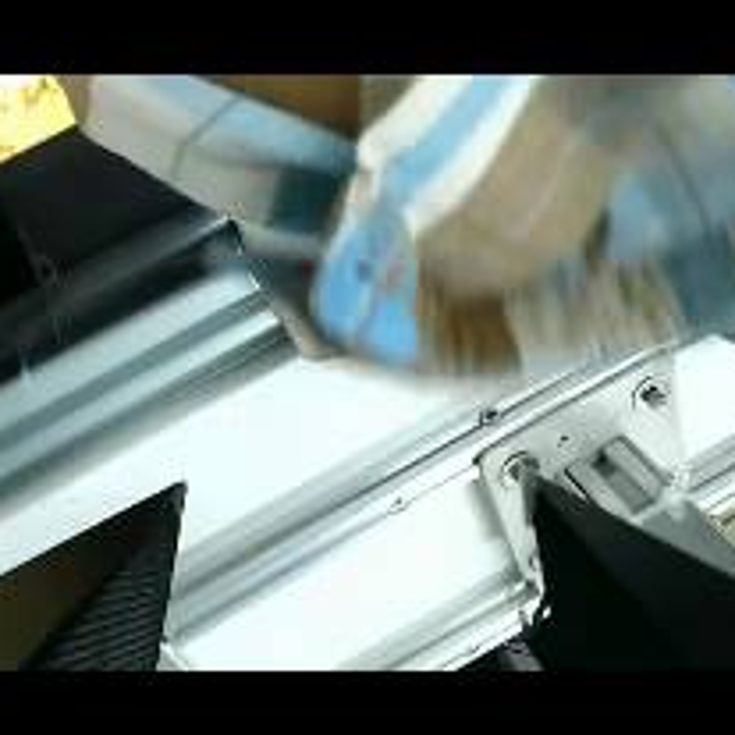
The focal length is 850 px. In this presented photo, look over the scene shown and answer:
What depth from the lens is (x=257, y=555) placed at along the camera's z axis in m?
0.35

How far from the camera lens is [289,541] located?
0.35m

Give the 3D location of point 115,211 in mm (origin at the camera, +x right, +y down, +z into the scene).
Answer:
(-81, -50, 273)

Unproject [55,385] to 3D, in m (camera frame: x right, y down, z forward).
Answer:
(-0.110, 0.006, 0.296)

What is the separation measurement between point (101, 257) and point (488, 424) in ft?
0.55

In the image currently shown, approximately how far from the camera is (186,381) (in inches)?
12.26

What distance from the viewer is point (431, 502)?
36.5 centimetres

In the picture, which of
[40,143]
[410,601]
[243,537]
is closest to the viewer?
[410,601]

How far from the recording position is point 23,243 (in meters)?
0.27

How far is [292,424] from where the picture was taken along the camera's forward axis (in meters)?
0.33

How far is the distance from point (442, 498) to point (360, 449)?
5.1 cm

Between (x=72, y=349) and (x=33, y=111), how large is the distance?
0.08m

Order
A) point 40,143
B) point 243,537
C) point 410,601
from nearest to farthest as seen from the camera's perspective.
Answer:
point 410,601, point 40,143, point 243,537

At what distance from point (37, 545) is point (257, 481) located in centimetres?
8.7

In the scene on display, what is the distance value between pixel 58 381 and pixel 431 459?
15.1cm

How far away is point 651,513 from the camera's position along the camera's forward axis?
0.34 m

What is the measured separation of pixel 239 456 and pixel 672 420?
0.19 meters

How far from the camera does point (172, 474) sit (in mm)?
322

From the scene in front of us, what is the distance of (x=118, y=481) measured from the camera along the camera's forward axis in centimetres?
31.7

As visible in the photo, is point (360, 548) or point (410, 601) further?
point (360, 548)

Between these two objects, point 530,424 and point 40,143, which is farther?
point 530,424

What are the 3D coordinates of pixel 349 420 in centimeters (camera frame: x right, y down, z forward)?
(-0.7, 2.1, 34.1)

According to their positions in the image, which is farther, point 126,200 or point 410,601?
point 126,200
